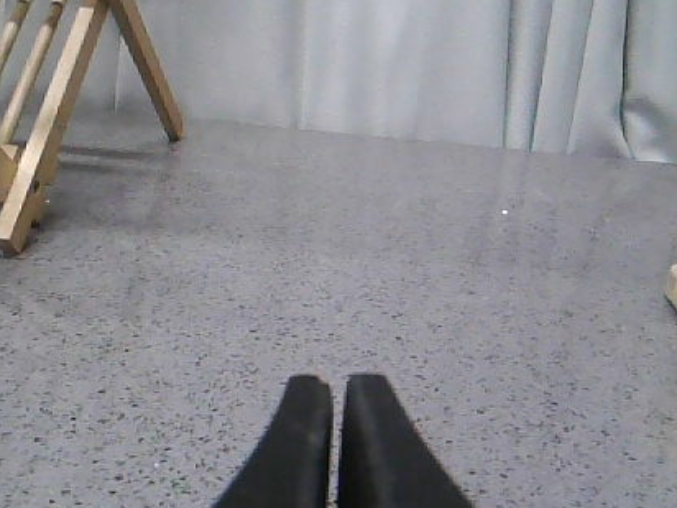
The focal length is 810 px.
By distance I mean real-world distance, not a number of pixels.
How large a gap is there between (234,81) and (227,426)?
510 mm

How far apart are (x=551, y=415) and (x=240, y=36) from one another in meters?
0.522

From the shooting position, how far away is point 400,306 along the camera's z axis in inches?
16.32

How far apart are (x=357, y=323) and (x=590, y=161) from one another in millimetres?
417

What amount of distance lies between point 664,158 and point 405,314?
45.3cm

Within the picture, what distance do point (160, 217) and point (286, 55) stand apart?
0.972ft

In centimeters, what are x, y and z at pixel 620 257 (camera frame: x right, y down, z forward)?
(17.5, 0.2, 50.6)

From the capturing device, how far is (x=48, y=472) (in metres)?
0.276

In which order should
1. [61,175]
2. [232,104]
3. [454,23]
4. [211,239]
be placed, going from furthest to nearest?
[232,104], [454,23], [61,175], [211,239]

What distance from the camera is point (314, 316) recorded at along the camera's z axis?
398mm

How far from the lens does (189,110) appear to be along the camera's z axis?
77.0cm

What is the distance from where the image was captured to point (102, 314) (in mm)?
384

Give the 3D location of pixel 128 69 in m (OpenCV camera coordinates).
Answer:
(-0.198, -0.174, 0.758)

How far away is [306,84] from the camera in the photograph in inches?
30.03

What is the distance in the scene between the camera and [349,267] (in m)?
0.458

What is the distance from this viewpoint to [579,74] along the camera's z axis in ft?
2.365

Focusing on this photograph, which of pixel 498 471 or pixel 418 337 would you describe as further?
pixel 418 337

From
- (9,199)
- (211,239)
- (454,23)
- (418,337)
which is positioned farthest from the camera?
(454,23)

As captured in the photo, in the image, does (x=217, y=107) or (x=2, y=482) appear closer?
(x=2, y=482)

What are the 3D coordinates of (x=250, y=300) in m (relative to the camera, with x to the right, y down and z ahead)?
(-0.044, 0.023, 0.410)

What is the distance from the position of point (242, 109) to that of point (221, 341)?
44.1cm

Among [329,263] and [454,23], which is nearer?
[329,263]

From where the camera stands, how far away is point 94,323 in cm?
37.6
